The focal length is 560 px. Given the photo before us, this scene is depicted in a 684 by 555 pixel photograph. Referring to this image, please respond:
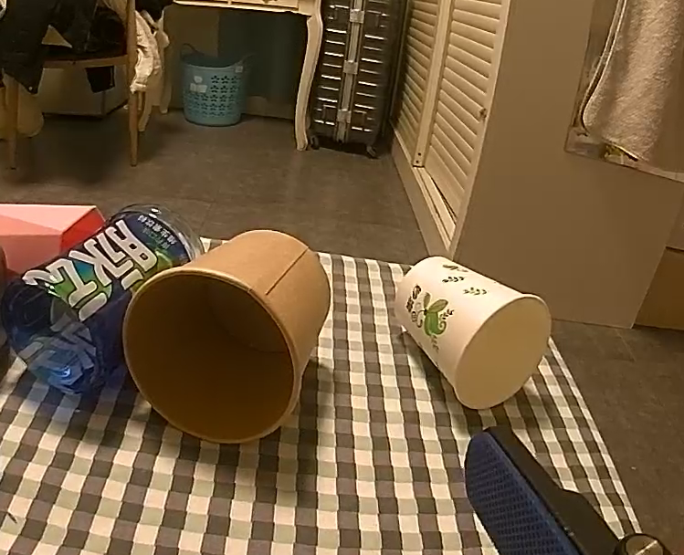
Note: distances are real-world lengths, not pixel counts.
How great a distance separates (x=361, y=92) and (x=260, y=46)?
0.58 meters

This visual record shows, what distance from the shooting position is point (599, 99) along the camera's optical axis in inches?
44.91

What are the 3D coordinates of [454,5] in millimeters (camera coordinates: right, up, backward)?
(411, 902, -1720)

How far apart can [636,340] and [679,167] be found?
0.50 m

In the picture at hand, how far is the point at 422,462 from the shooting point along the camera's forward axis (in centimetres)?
27.3

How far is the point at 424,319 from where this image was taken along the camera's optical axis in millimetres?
324

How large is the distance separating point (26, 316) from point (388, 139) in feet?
7.89

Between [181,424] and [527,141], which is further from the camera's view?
[527,141]

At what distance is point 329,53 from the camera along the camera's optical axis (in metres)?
2.17

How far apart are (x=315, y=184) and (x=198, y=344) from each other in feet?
5.79

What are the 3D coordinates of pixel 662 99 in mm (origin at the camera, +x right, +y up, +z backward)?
(746, 384, -1085)

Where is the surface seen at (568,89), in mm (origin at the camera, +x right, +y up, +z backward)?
(523, 409, -1144)

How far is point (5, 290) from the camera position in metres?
0.24

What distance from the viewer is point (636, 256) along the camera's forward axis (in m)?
1.36

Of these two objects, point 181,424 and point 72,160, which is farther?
point 72,160

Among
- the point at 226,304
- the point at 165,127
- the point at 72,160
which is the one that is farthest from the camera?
the point at 165,127

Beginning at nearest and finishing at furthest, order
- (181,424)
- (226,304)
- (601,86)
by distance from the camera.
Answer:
(181,424), (226,304), (601,86)

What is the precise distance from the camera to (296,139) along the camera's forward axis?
234.4cm

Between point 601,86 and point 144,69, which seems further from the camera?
point 144,69

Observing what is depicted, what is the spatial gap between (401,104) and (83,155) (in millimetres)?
1397

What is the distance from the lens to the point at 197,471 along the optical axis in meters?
0.24

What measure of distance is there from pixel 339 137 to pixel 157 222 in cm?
212.6

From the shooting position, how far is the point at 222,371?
29.3 cm
